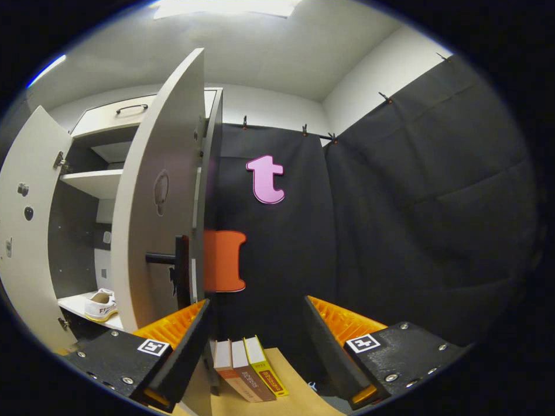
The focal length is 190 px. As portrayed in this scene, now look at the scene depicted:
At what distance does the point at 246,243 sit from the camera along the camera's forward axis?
0.815 metres

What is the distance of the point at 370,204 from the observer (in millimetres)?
791

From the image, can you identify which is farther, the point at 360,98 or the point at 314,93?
the point at 314,93

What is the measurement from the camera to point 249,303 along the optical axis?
73.4 cm

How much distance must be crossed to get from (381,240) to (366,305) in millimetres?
334

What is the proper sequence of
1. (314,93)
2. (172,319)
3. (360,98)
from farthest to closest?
(314,93) > (360,98) > (172,319)

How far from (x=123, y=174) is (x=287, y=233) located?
794mm

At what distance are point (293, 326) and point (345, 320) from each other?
2.752 ft

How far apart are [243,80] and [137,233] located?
2343 mm

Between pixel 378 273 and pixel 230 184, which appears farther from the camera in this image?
pixel 230 184

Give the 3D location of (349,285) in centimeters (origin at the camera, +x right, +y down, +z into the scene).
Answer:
(36.0, 41.8, 78.7)

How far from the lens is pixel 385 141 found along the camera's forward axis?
0.715m

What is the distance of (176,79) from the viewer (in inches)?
5.78

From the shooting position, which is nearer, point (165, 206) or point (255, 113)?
point (165, 206)

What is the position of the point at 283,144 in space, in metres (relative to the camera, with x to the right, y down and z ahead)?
(0.043, -0.421, 1.035)

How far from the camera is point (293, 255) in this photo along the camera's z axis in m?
0.839

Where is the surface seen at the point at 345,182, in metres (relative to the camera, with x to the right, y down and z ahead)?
(0.366, -0.153, 0.956)

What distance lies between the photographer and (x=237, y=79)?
1648mm

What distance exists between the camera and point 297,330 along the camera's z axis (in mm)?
719

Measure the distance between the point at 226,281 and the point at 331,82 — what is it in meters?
2.522

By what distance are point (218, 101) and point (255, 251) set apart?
0.685 m

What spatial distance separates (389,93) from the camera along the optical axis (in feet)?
3.490

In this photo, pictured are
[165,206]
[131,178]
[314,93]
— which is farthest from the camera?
[314,93]
